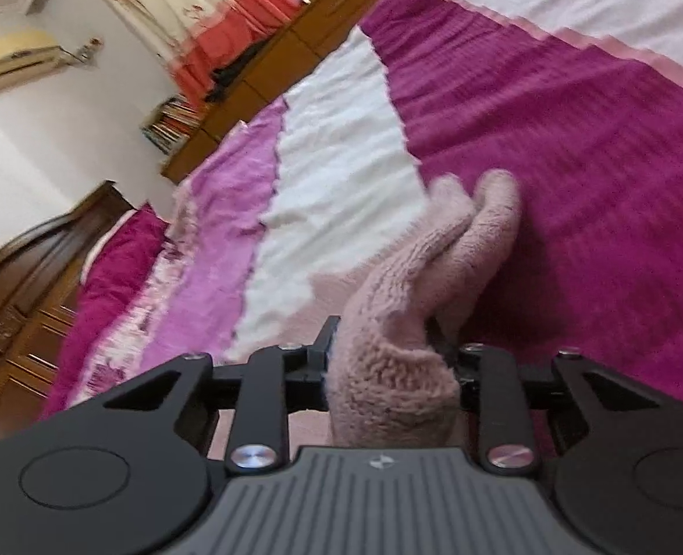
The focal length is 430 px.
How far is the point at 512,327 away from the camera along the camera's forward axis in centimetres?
19.5

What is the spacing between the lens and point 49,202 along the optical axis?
1.715m

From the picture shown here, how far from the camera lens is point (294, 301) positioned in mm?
411

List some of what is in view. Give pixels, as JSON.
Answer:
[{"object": "pink knitted sweater", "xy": [420, 303]}]

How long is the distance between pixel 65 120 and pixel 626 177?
2743mm

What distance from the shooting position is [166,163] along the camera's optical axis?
8.322ft

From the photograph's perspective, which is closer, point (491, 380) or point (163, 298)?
point (491, 380)

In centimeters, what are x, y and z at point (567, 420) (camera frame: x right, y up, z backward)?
(4.2, -2.9, -7.2)

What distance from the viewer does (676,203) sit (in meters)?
0.142

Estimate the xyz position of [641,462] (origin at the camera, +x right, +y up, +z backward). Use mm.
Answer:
(43, -29, -49)

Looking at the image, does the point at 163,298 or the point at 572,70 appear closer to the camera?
the point at 572,70

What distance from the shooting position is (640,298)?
5.57 inches

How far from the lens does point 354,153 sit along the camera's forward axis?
1.843ft

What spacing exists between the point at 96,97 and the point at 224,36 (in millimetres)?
1008

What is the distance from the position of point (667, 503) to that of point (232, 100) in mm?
2553

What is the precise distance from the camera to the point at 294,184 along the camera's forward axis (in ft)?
2.324

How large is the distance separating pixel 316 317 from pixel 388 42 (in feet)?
2.178

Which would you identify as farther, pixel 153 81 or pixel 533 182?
pixel 153 81
